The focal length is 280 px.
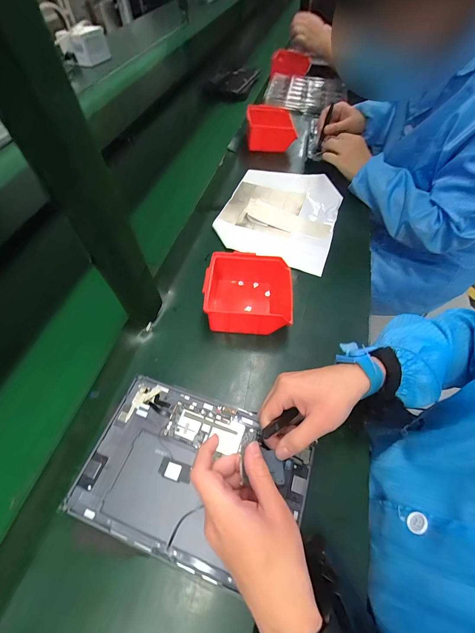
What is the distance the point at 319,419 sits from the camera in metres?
0.278

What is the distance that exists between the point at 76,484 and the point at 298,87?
1146 millimetres

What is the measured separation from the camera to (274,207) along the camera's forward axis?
0.626 meters

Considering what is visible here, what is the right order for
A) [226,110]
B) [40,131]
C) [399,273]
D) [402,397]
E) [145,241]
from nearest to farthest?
[40,131], [402,397], [399,273], [226,110], [145,241]

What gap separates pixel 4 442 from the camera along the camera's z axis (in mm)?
397

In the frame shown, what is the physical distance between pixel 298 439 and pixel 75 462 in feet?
0.912

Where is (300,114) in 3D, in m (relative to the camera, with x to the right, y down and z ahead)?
(0.208, -0.674, 0.929)

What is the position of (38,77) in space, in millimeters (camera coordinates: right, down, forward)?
(-143, -172, 200)

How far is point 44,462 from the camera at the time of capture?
0.369 m

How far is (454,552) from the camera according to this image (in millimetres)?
231

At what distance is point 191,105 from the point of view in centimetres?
112.0

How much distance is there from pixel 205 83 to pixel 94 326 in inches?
39.22

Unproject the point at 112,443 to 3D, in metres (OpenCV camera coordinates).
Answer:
(-0.156, 0.159, 0.349)

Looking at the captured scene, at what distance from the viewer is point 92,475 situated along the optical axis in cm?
32.8

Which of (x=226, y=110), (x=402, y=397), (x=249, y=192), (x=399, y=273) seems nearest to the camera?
(x=402, y=397)

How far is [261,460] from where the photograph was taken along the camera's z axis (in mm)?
254

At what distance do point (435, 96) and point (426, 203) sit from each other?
0.878ft

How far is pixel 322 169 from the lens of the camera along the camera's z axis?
657mm

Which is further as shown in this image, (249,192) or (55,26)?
(55,26)

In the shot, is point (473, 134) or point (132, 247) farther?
point (473, 134)

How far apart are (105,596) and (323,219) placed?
691mm

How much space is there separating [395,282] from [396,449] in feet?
1.738

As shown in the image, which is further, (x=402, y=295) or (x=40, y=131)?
(x=402, y=295)
